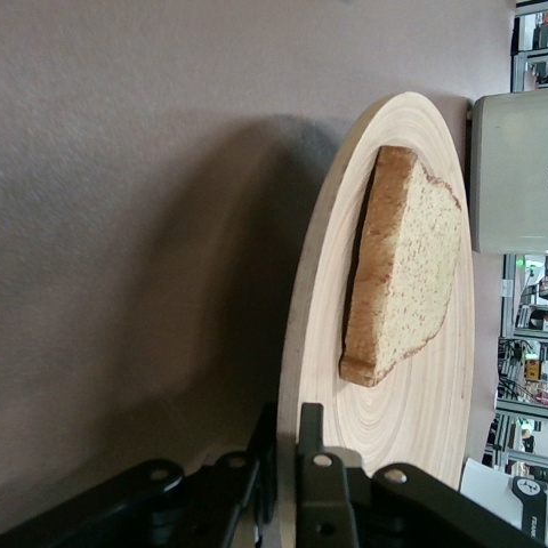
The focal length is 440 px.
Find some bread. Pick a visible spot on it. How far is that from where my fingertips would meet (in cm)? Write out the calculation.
Where the fingertips would meet: at (290, 446), depth ~ 16.4 cm
Bread: at (410, 233), depth ~ 21.9 cm
Ahead = object depth - fingertip depth = 21.9 - 16.4 = 5.5 cm
Right of the fingertips ~ 5.6 cm
Down from the fingertips ~ -8.5 cm
Straight-line distance = sqrt(ahead**2 + right**2 + down**2) = sqrt(5.5**2 + 5.6**2 + (-8.5)**2) = 11.6 cm
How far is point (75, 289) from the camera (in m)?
0.13
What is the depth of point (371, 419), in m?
0.27
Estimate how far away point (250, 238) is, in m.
0.20
